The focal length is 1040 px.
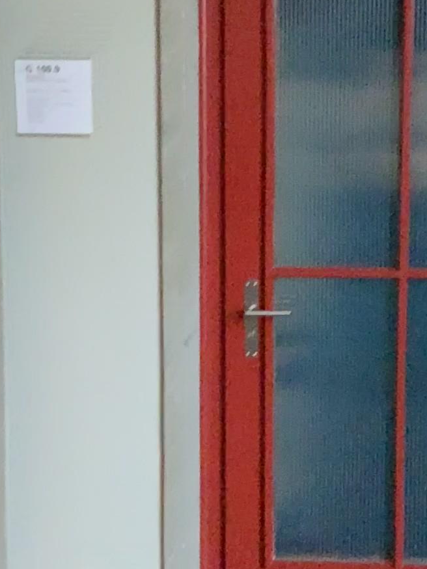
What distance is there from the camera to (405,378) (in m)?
2.97

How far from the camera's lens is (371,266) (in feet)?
9.76

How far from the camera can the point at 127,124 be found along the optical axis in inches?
115

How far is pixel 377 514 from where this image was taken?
10.1 feet

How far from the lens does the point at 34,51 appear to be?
292cm

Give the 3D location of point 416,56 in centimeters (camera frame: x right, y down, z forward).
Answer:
(57, -64, 286)

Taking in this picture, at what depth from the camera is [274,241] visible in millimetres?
3164

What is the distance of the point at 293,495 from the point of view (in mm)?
3110

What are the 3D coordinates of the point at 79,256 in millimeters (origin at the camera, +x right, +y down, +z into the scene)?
(-379, -81, 2998)

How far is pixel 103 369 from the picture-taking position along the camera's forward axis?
3.04 metres

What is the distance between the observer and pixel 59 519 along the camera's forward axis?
10.3ft

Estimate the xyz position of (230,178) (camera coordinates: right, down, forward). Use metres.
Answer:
(0.05, -0.30, 2.95)
